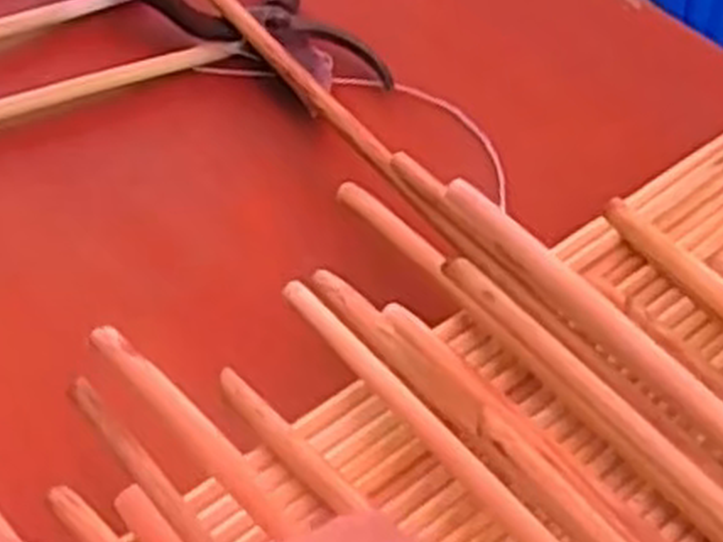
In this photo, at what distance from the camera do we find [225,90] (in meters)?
0.479

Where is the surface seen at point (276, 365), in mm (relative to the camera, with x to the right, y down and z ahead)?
(-34, 35, 409)

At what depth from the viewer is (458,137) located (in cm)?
48.2

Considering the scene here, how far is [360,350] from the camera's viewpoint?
0.361m

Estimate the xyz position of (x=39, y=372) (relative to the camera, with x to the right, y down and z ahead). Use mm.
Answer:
(-119, 37, 380)

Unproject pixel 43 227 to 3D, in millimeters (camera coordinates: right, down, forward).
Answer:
(-130, -18, 413)

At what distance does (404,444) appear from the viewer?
35.3 centimetres

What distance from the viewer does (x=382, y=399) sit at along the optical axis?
360 mm

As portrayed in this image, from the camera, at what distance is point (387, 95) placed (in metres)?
0.488

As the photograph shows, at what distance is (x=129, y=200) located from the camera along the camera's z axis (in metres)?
0.430

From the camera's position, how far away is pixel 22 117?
0.444m

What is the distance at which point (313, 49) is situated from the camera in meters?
0.500
